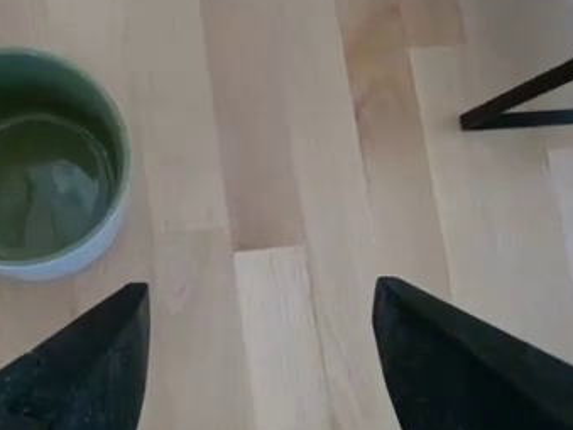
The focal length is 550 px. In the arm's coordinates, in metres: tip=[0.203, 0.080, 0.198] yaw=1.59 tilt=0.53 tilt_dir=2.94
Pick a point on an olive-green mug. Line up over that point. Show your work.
Olive-green mug: pixel (10, 161)
Going straight down, the gripper lands at: (180, 303)
Offset right in the image ≈ -0.098 m
Offset up in the image ≈ 0.077 m
Image right, in the arm's axes = (cos(yaw), sin(yaw)) = (cos(1.59), sin(1.59)) = (-0.019, 1.000)
Image up, in the arm's axes = (-sin(yaw), cos(yaw)) = (-1.000, -0.019)
Move = offset right × image right + offset up × image up = -0.098 × (-0.019, 1.000) + 0.077 × (-1.000, -0.019) = (-0.075, -0.099) m
New position = tip + move = (0.203, 0.080) + (-0.075, -0.099) = (0.128, -0.019) m
Length of the move = √((-0.075)² + (-0.099)²) = 0.124 m
Lined up to begin with (within 0.02 m)? 0.124 ≥ 0.02, so no
